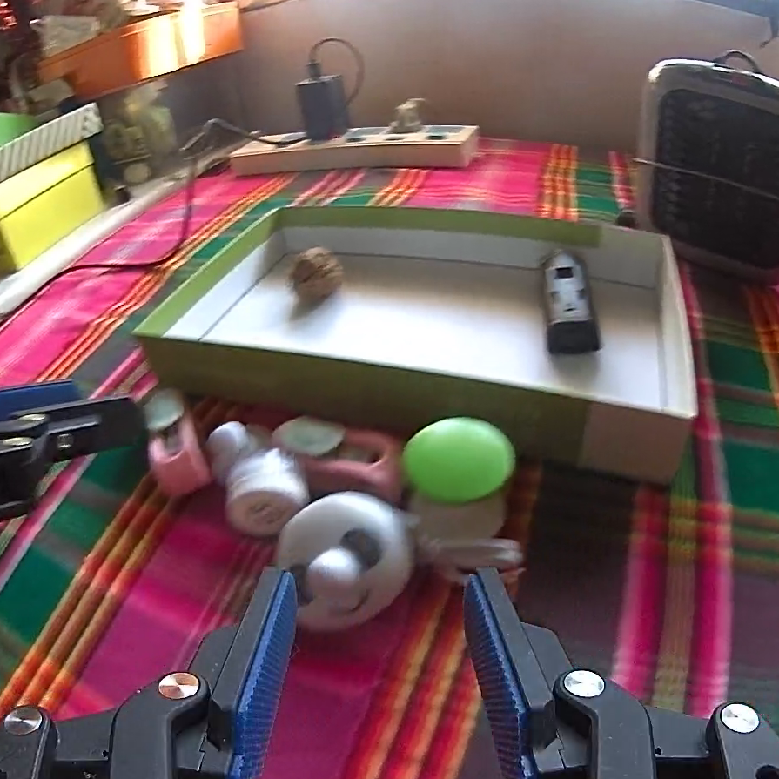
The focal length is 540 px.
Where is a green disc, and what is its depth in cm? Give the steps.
Position in the image: (453, 459)
Endpoints: (406, 473), (511, 446)
Span in pixels = sqrt((511 - 406)**2 + (473 - 446)**2) = 108 px
True span ~ 3.4 cm
Depth = focal length * true span / span in pixels = 540 * 3.4 / 108 = 17.0 cm
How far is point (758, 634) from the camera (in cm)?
13.4
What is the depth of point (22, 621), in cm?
17.2
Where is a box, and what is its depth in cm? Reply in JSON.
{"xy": [433, 325], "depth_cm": 26.0}
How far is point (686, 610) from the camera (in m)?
0.146
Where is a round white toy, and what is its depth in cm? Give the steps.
Position in the image: (346, 549)
Endpoints: (325, 496), (368, 617)
Span in pixels = sqrt((368 - 325)**2 + (617 - 496)**2) = 128 px
True span ~ 3.9 cm
Depth = focal length * true span / span in pixels = 540 * 3.9 / 128 = 16.5 cm
